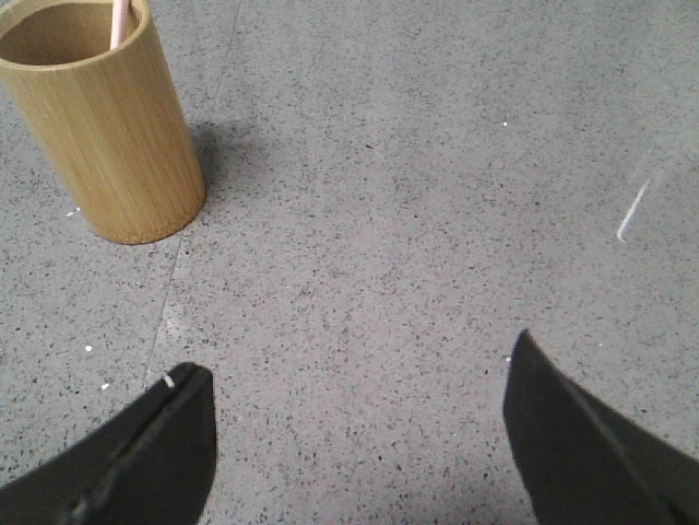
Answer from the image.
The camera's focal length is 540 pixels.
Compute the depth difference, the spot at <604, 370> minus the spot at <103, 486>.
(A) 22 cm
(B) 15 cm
A

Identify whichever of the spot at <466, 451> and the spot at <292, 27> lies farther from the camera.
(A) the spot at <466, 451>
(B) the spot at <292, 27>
B

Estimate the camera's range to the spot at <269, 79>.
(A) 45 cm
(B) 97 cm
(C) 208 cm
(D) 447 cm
A

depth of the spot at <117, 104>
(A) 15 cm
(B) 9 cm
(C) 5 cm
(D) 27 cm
D

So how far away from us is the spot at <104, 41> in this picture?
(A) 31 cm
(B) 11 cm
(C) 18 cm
A

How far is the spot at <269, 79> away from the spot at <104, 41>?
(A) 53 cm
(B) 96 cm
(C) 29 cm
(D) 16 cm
D

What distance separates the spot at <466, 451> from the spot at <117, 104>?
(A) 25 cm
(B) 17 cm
A

